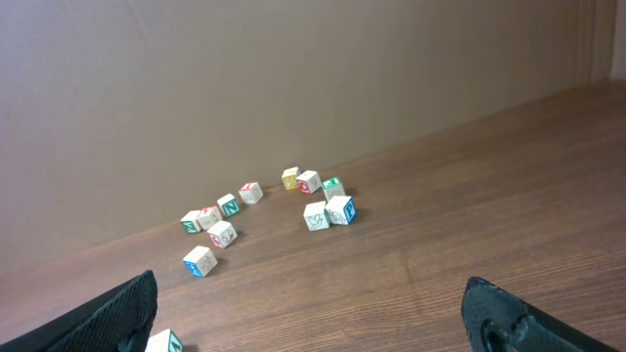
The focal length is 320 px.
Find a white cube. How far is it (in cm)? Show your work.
Location: (201, 262)
Opposite edges: (191, 251), (209, 271)
Size in the image = √((209 - 191)² + (271 - 251)²) = 27 px
Actual size ≈ 3.9 cm
Distance = focal length × actual size / size in the image = 320 × 3.9 / 27 = 46.2 cm
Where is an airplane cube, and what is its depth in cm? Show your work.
Location: (339, 206)
Opposite edges: (326, 210), (356, 210)
Size in the image = 356 - 326 = 30 px
Actual size ≈ 4.3 cm
Distance = focal length × actual size / size in the image = 320 × 4.3 / 30 = 45.9 cm
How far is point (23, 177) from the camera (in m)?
0.621
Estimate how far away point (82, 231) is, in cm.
67.8
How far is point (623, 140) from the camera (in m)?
0.401
